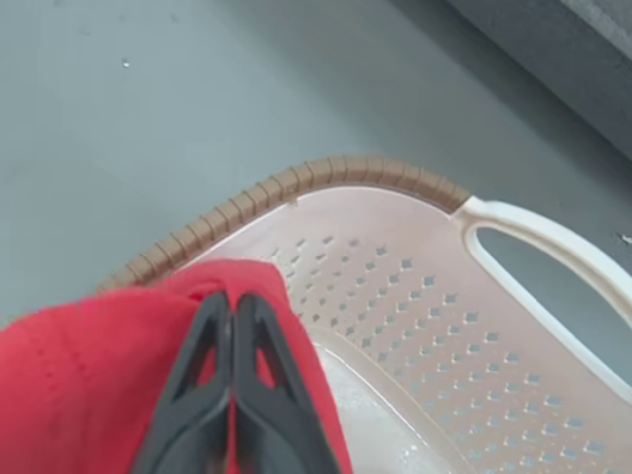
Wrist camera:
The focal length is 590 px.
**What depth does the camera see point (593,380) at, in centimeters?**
25.4 centimeters

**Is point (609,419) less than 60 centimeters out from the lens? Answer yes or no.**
yes

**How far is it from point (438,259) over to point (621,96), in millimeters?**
199 millimeters

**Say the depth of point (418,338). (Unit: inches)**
11.9 inches

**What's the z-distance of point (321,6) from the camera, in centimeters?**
49.9 centimeters

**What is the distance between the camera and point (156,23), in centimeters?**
44.6 centimeters

